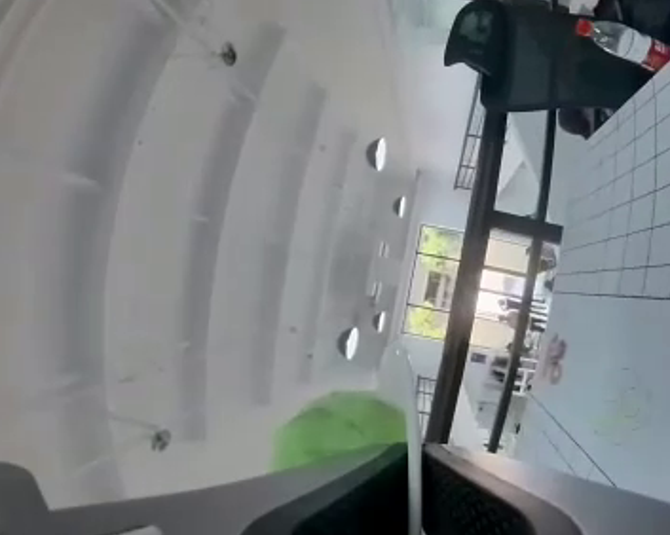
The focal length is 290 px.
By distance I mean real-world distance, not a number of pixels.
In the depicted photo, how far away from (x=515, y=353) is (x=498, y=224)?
42.4 cm

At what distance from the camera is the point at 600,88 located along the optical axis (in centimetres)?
48.4

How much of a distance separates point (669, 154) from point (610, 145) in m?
0.231

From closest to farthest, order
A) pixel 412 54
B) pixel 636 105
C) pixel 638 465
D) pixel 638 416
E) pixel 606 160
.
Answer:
pixel 638 465 → pixel 638 416 → pixel 636 105 → pixel 606 160 → pixel 412 54

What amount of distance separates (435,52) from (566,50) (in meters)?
4.090

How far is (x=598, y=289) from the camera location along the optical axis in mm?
421

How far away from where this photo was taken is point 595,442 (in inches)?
12.00

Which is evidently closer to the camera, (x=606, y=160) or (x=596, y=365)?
(x=596, y=365)

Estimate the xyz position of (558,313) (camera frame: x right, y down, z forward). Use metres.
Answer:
(0.563, 0.112, 0.580)

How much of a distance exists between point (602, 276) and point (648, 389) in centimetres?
26.9

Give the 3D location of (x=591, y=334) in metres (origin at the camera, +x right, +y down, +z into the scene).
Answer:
(0.499, 0.129, 0.412)

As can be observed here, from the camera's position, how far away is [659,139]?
274 millimetres

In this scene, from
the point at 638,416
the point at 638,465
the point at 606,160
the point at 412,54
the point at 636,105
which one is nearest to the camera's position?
the point at 638,465

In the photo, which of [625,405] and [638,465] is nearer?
[638,465]

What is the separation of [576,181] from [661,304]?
1.674 ft

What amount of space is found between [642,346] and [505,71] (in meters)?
0.799

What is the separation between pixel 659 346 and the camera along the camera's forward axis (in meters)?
0.225

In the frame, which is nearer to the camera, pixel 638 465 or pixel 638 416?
pixel 638 465

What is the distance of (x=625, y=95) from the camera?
44.0cm

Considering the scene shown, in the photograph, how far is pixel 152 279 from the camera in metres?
2.760

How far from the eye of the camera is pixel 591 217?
500 mm

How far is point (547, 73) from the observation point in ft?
1.897

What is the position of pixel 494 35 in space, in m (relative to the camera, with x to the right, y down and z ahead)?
(0.420, -0.723, 0.662)
